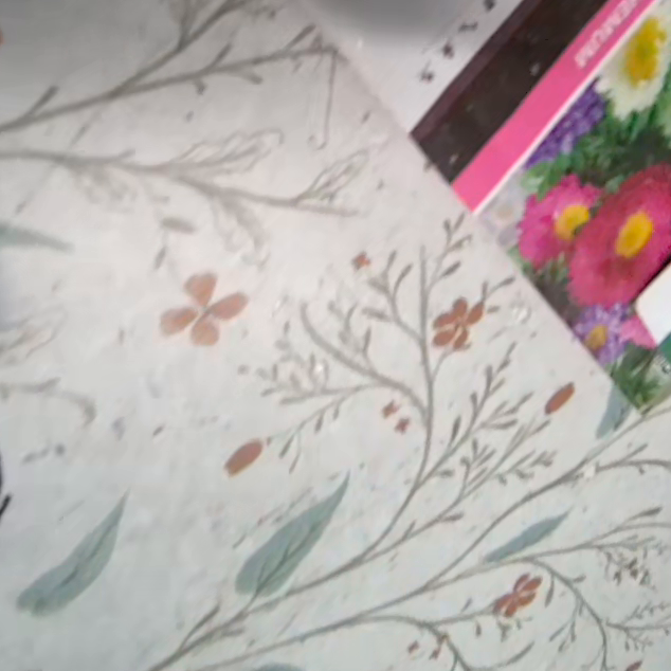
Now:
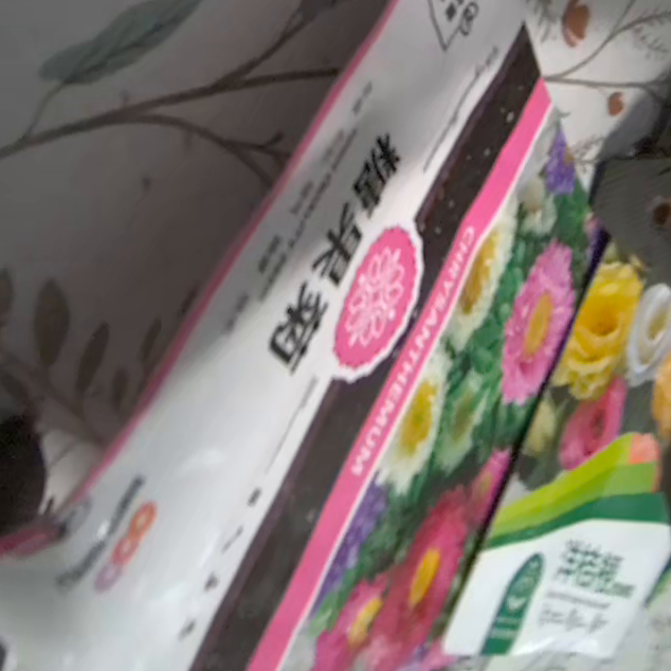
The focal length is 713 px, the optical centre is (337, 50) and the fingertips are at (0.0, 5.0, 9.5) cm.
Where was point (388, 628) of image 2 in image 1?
[593, 253]
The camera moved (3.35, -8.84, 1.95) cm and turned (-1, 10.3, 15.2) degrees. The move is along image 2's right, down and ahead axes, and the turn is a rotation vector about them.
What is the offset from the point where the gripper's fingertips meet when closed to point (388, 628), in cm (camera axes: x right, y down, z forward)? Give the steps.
In image 1: (593, 253)
Lens distortion: small
Without the rotation = (593, 253) rotated by (1, -10.3, -15.2) degrees = (496, 176)
Shift in y = 176 - 628 = -452 px
Pixels from centre = 176 - 50 = 126 px
Depth = (focal length × move down - pixels from centre × move ahead) / shift = (713 × (-8.84) - 126 × 1.95) / (-452) = (-6302.92 - 245.7) / (-452) = -6548.62 / (-452) = 14.5 cm
Right of the camera ≈ 1.0 cm
Down from the camera ≈ 11.0 cm
Offset = (right, down, depth) - fingertips = (1.0, 11.0, 14.5) - (0.0, 5.0, 9.5) = (1.0, 6.0, 5.0) cm
If I closed now, would that point be between the fingertips? no
